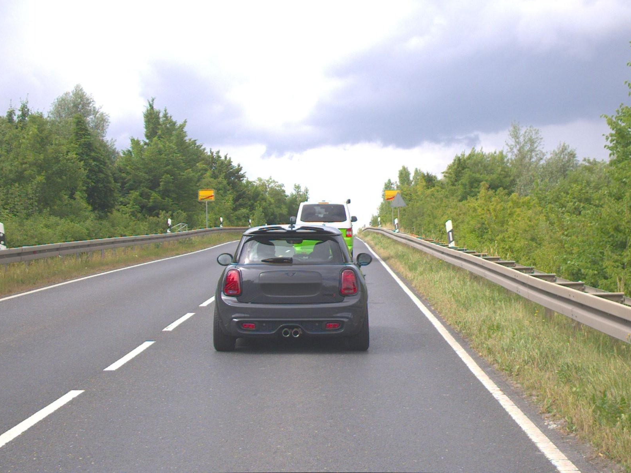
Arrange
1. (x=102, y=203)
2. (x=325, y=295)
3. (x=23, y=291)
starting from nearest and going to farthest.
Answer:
(x=325, y=295) < (x=23, y=291) < (x=102, y=203)

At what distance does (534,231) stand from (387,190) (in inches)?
1750

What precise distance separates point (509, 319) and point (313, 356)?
3269 millimetres

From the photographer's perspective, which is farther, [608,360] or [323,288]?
[323,288]

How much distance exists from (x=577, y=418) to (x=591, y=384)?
36.2 inches

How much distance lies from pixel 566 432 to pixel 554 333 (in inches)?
225

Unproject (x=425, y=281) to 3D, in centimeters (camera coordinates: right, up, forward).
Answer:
(242, -98, 2968)

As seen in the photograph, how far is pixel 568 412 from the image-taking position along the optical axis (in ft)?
33.7

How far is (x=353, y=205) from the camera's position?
1654 inches

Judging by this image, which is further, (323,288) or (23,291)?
(23,291)

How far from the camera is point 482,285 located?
24.3 m

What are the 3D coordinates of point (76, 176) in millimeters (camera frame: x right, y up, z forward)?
(-8988, 2233, 50743)

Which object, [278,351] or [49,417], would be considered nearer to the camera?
[49,417]

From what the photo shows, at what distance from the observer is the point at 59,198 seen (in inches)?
1983

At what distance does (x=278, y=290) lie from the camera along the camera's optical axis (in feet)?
47.1

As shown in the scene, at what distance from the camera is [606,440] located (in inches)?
347

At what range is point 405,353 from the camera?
15.1m

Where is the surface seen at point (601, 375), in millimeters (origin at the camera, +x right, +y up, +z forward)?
(2352, -1139, 11129)

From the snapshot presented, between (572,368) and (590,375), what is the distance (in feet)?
1.63

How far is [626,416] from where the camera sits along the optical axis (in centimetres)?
889

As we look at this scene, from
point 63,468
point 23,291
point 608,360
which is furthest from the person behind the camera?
point 23,291

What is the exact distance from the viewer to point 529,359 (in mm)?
13212

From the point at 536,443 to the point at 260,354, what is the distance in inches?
243
